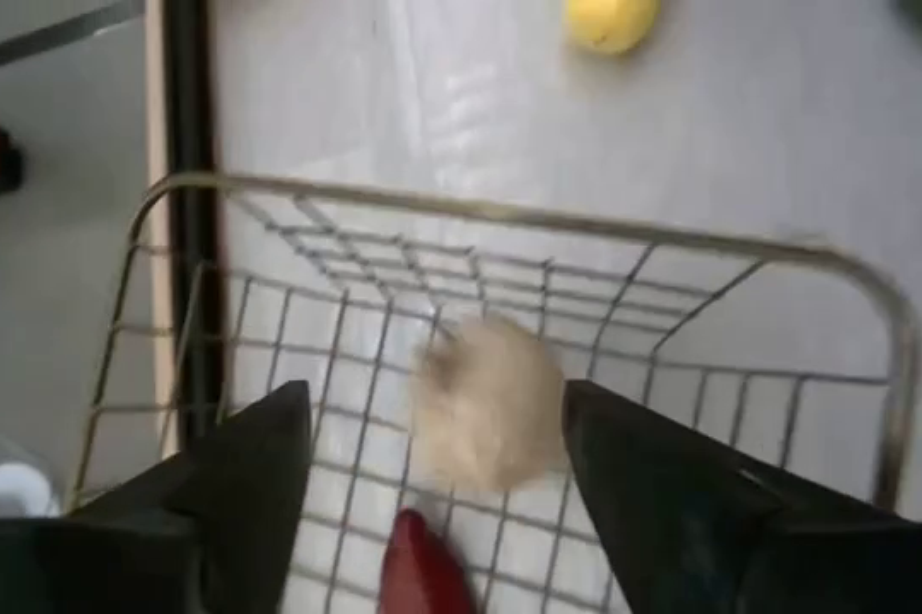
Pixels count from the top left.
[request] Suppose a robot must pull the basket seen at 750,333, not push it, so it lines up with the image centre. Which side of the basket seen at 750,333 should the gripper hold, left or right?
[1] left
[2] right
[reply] [1]
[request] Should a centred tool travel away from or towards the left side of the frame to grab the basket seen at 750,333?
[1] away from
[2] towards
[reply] [1]
